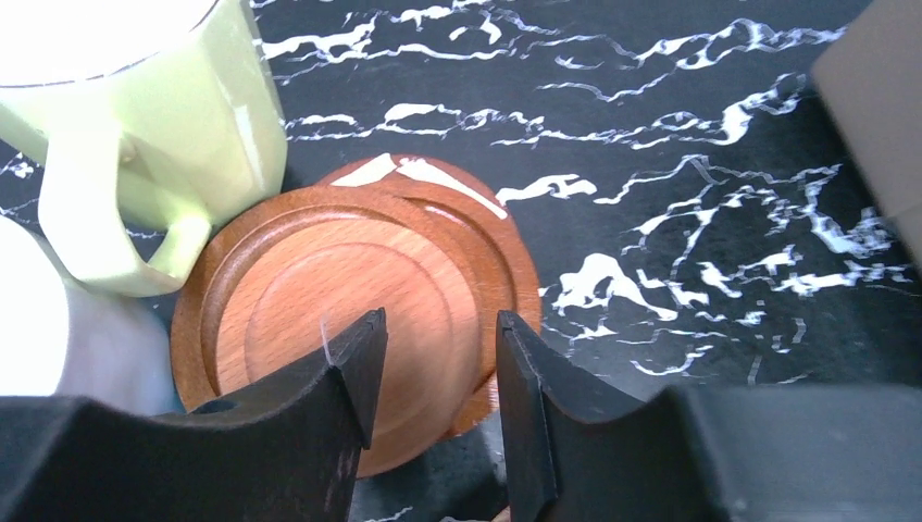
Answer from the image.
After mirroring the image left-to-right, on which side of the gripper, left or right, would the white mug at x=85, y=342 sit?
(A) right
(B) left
A
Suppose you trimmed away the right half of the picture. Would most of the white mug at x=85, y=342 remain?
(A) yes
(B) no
A
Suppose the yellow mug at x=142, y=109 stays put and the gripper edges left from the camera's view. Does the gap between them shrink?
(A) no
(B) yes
B
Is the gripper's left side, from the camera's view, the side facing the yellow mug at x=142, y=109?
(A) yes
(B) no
A
